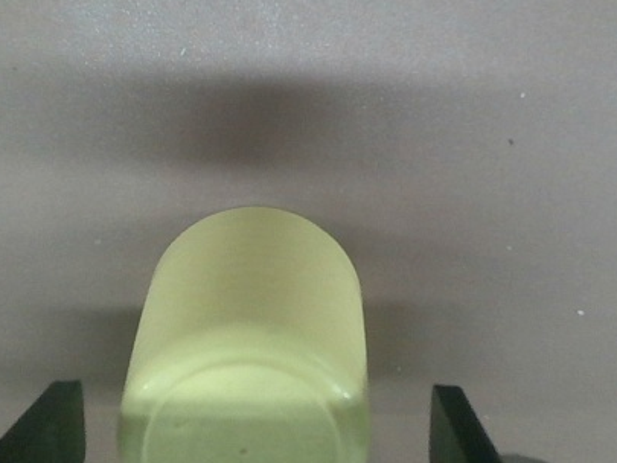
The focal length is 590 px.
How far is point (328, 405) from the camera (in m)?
0.13
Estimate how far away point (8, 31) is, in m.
0.19
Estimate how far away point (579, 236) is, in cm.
21.1
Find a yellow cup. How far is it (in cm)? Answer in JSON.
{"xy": [246, 415], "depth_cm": 12.8}
